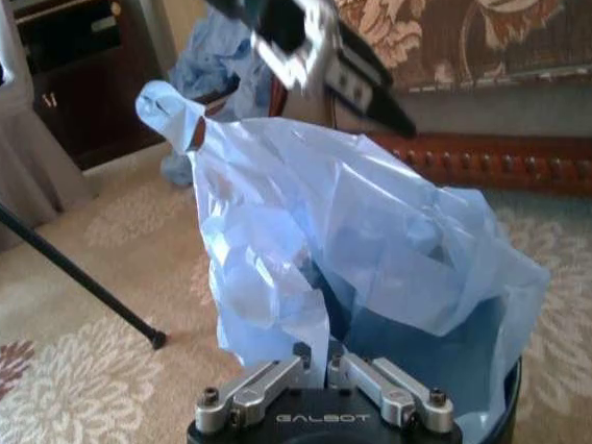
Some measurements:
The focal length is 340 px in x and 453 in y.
Q1. Find the real distance, not the image one, between the point at [427, 120] and the point at [213, 88]. In inches, please.
A1. 39.0

Q2. Out of the point at [214, 68] and the point at [53, 304], which is closer in?
A2. point at [53, 304]

Q3. hey which is further back, the point at [7, 296] or the point at [213, 88]
A3. point at [213, 88]

Q4. From the camera, how far is the point at [170, 319] (inches)?
A4. 31.0

